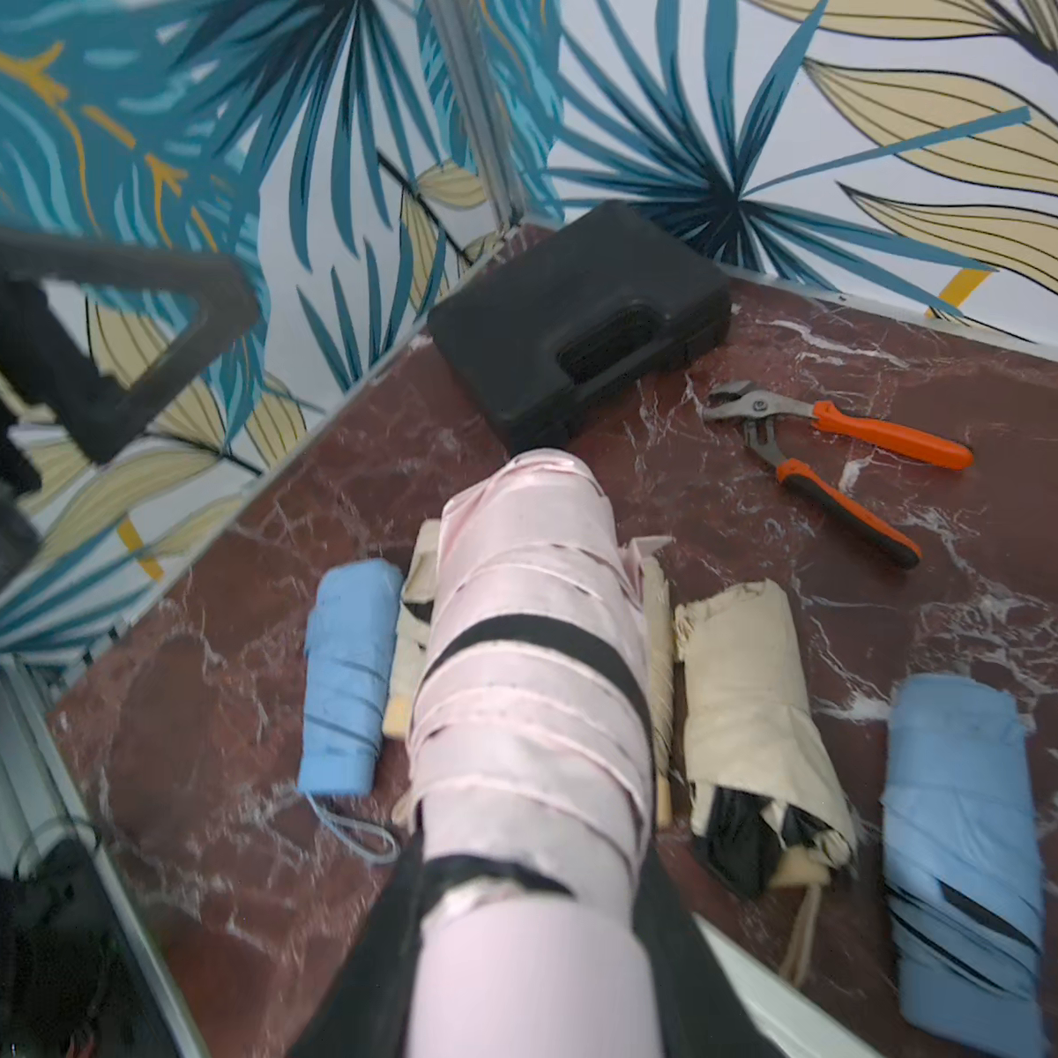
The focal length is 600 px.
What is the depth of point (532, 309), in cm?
54.7
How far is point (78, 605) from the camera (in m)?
0.606
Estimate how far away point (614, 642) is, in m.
0.101
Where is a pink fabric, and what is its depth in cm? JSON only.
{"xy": [530, 975], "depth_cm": 5.6}
